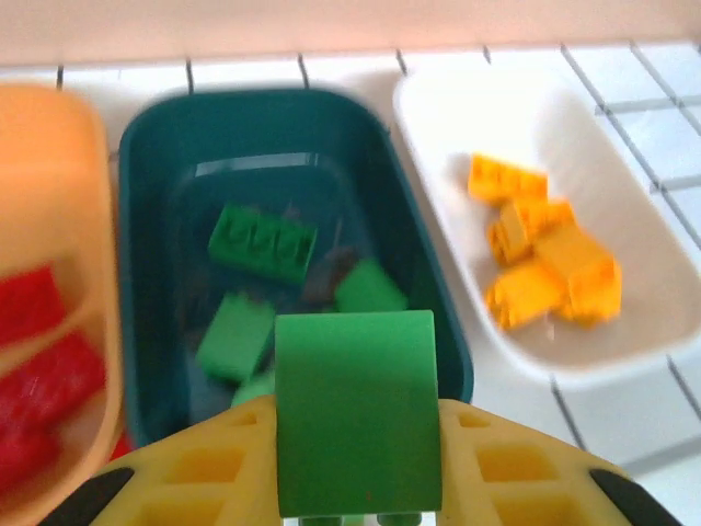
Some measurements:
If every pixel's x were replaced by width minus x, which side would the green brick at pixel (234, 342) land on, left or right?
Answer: right
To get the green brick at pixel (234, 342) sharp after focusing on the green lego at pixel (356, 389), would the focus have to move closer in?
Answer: no
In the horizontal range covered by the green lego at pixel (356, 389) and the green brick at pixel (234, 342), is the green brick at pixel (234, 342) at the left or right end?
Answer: left
